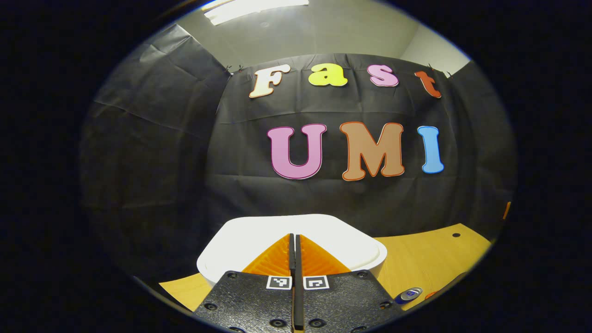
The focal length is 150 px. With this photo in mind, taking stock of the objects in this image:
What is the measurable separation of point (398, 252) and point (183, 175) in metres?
1.04

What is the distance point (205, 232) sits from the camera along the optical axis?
680 millimetres

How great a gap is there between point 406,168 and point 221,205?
3.500 feet

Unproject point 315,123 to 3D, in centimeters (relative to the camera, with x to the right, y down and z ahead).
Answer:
(9.4, -24.7, 68.6)

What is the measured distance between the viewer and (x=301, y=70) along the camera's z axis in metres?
0.73

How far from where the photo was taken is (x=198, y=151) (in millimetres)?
672

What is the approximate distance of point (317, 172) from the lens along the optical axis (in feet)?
2.27

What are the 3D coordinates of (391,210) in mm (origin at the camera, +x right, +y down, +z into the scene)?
(485, 247, 602)

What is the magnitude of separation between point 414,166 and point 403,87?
527 mm

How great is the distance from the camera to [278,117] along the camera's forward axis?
0.74 meters

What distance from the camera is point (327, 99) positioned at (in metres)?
0.68

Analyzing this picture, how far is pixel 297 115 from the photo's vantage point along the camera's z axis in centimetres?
70.9

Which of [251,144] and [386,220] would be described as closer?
[386,220]

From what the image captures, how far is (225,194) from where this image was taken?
0.80 m

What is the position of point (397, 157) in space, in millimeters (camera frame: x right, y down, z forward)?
(488, -55, 590)

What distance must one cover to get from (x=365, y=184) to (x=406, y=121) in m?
0.45

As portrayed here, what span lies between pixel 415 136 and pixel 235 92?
1145 millimetres

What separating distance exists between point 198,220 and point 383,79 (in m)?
1.42

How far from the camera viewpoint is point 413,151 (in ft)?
1.85

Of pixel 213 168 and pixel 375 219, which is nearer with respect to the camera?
pixel 375 219
